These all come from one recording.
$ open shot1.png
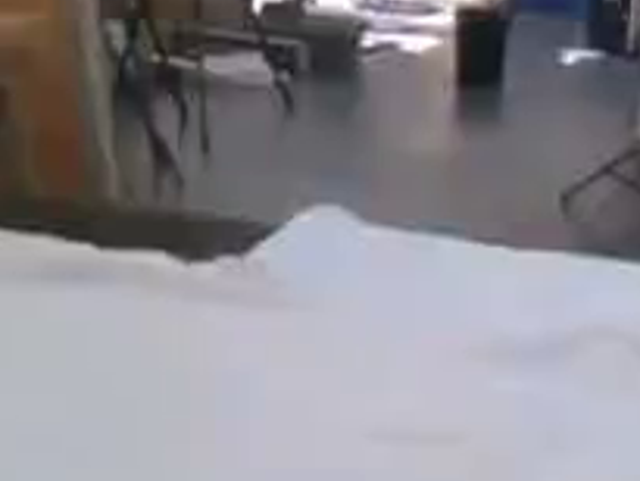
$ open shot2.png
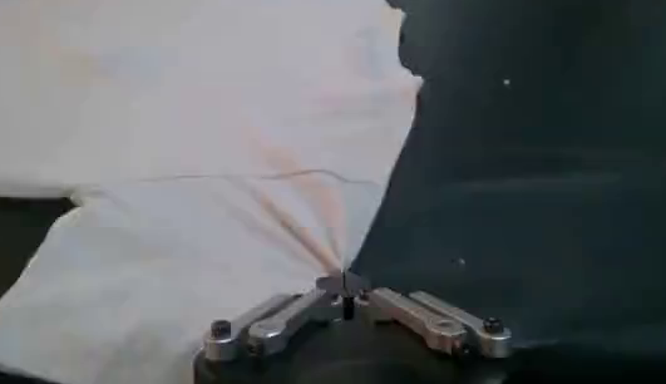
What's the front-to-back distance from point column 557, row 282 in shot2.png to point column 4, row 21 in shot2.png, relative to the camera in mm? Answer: 255
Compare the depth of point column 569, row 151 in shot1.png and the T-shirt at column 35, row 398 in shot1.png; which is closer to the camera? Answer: T-shirt at column 35, row 398 in shot1.png
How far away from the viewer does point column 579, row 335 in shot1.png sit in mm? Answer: 426
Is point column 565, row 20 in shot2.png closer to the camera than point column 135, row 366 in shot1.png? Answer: no
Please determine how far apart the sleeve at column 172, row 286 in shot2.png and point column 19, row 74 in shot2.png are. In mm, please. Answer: 337
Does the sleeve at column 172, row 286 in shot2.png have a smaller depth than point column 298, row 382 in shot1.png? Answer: yes
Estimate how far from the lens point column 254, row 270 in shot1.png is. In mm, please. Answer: 508
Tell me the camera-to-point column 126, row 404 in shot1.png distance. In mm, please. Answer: 383
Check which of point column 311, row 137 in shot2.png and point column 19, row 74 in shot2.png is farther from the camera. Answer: point column 19, row 74 in shot2.png
